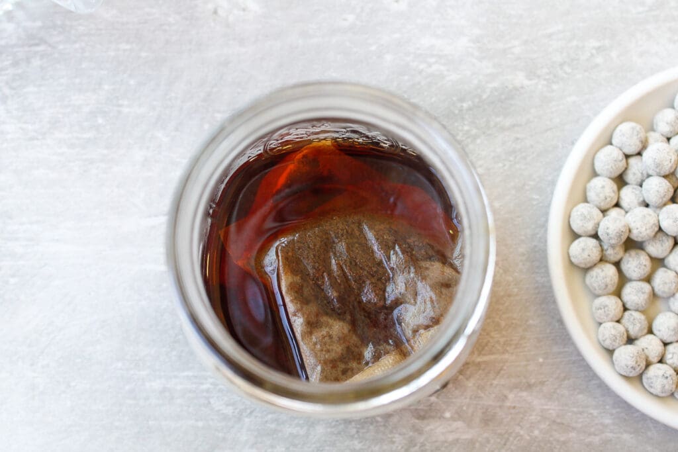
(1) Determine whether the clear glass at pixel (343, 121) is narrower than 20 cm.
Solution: Yes.
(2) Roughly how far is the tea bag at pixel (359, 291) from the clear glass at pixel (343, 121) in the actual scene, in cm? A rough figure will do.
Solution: 5 cm.
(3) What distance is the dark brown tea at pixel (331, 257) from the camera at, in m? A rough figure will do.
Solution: 0.30 m.
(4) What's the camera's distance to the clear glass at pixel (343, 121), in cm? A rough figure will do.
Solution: 29 cm.
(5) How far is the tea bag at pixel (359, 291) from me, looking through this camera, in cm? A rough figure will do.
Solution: 29 cm.
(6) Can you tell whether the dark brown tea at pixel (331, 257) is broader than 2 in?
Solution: Yes.
